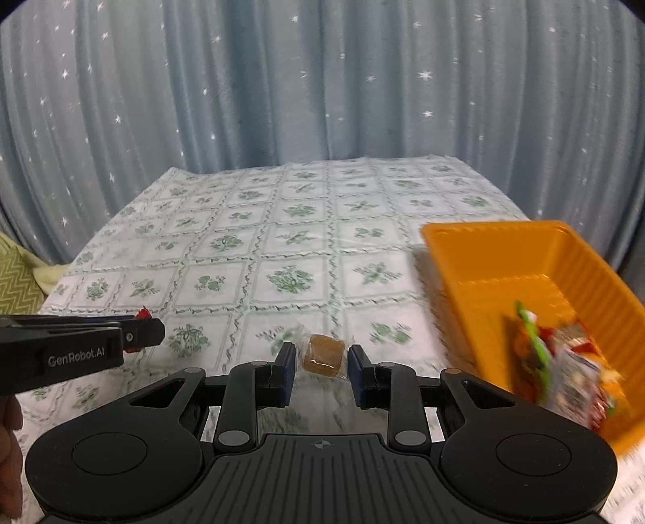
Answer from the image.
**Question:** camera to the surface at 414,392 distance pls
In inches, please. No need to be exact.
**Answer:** about 3 inches

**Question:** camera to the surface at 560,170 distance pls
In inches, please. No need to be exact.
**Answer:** about 30 inches

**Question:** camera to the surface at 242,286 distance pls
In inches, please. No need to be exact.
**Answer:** about 14 inches

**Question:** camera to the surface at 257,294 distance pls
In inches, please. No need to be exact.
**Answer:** about 13 inches

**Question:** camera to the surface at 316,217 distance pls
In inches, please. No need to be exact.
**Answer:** about 18 inches

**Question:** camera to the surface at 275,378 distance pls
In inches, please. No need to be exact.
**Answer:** about 4 inches

